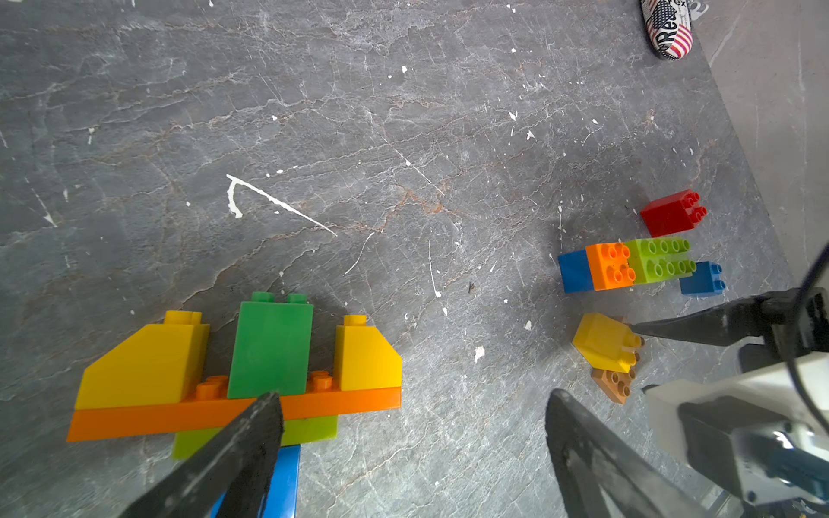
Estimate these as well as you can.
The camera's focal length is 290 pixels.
> How far away does the blue handle brick sit from the point where this was shot?
A: 2.6 inches B: 4.8 inches
B
> How far is the blue handle brick laterally from where the fingertips are?
A: left by 2.1 inches B: right by 2.1 inches
A
